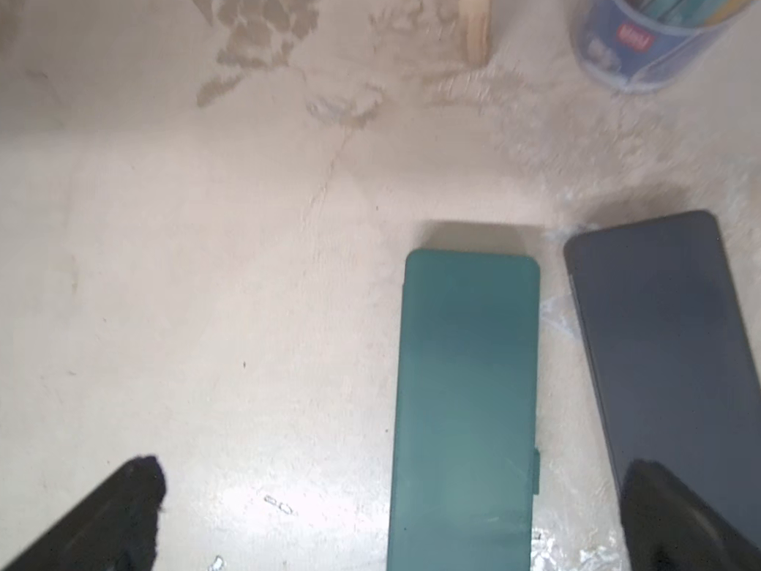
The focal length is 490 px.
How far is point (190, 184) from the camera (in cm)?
31.2
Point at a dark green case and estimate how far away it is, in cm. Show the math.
Position in the image: (465, 405)
Endpoints: (394, 452), (538, 460)
Size in the image = √((538 − 394)² + (460 − 452)²) = 144 px
True size ≈ 7.2 cm
Distance = focal length × true size / size in the image = 490 × 7.2 / 144 = 24.5 cm
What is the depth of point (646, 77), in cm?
25.1
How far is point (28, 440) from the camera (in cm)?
31.1
